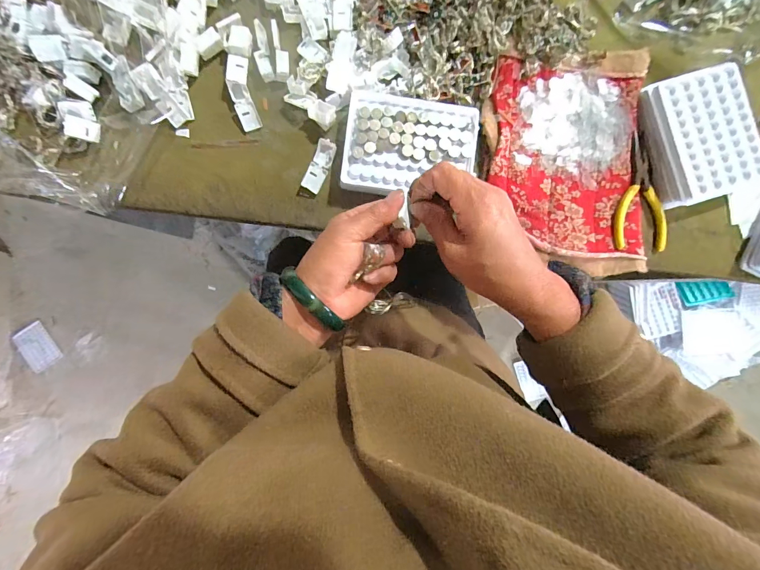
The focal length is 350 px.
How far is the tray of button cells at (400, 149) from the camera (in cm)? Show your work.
Edges: (343, 142), (477, 141)
Physical span across the view ≈ 13.5 cm
Apparent span = √((477 − 343)² + (142 − 141)²) = 134 px
Depth = focal length × physical span ÷ apparent span = 350 × 13.5 ÷ 134 = 35.3 cm
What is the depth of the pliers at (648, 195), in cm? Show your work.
Edges: (636, 130), (658, 252)
Physical span across the view ≈ 13.2 cm
Apparent span = √((658 − 636)² + (252 − 130)²) = 124 px
Depth = focal length × physical span ÷ apparent span = 350 × 13.2 ÷ 124 = 37.3 cm
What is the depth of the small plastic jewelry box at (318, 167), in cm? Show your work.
Edges: (330, 140), (307, 194)
Physical span across the view ≈ 6.1 cm
Apparent span = √((330 − 307)² + (194 − 140)²) = 59 px
Depth = focal length × physical span ÷ apparent span = 350 × 6.1 ÷ 59 = 36.2 cm
